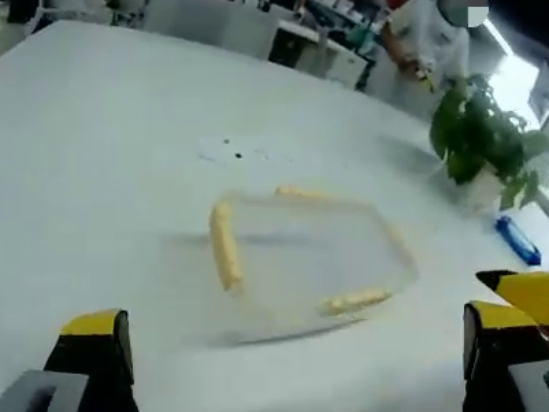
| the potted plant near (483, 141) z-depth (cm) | 49.9 |
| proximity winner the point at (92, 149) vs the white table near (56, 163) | white table near (56, 163) |
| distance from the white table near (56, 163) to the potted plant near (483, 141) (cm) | 74.2 |
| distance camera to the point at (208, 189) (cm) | 32.5 |
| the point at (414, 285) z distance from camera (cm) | 33.1 |
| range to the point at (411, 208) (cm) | 48.5 |
